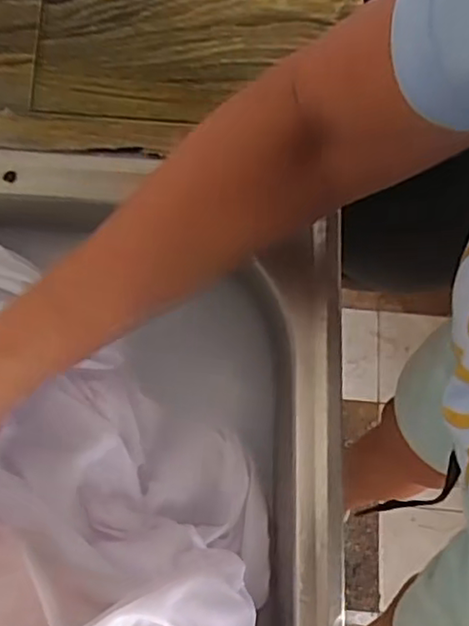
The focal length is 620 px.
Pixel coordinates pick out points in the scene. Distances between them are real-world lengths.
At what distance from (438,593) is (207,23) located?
51.3 cm

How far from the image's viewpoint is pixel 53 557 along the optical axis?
28.5 cm

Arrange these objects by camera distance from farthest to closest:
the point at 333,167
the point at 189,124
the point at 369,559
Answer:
1. the point at 369,559
2. the point at 189,124
3. the point at 333,167

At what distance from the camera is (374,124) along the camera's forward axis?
1.049 feet

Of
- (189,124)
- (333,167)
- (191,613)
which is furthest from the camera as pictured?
(189,124)

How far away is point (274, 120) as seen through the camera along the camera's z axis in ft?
1.03

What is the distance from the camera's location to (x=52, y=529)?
313mm

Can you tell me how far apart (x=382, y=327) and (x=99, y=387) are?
1.03 metres

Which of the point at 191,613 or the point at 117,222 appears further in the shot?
the point at 117,222

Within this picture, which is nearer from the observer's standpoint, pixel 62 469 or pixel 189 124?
pixel 62 469

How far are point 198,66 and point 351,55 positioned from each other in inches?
6.60

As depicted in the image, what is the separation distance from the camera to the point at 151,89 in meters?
0.44

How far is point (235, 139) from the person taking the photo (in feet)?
1.03

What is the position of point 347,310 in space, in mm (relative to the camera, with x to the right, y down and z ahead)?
(225, 4, 1341)

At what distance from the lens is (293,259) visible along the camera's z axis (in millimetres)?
413

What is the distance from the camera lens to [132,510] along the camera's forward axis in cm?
35.5

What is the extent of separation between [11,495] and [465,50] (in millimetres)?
285

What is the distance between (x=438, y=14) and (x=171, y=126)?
0.680 ft

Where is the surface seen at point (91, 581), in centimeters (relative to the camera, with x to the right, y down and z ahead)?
(-7.0, 13.2, 28.2)

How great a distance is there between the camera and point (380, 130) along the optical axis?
32.1 cm

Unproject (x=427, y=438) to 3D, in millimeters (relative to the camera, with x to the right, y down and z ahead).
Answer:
(203, 137, 684)

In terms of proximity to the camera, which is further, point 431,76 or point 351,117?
point 351,117

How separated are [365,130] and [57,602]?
26.2 centimetres
